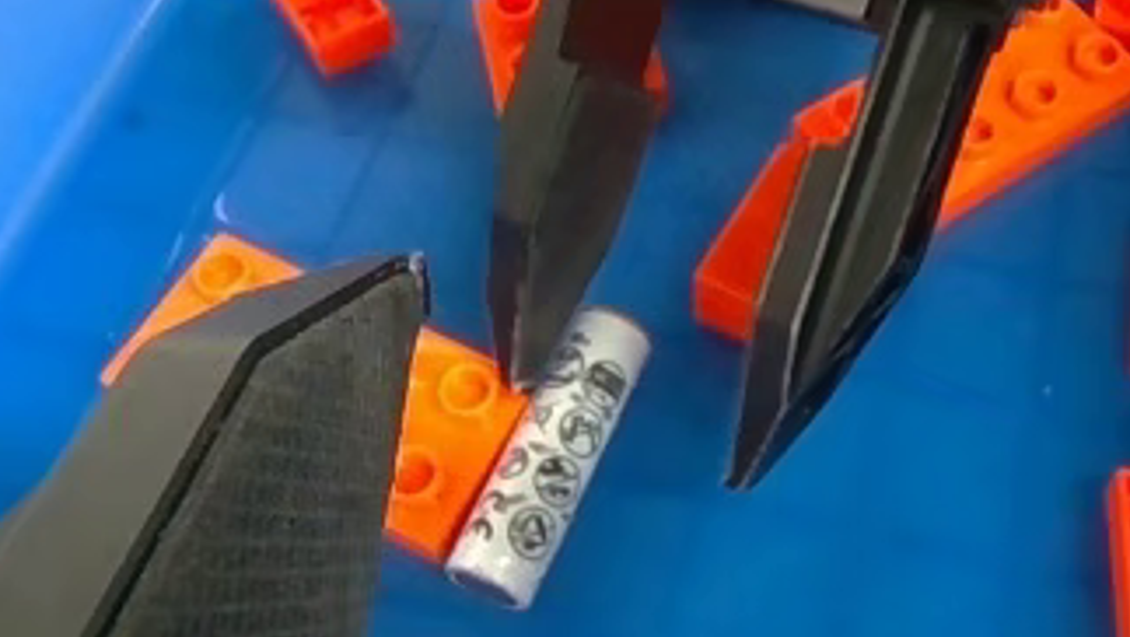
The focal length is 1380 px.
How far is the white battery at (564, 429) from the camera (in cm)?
21.0
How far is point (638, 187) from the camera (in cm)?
24.5
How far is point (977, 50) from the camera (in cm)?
18.3
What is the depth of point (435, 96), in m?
0.255
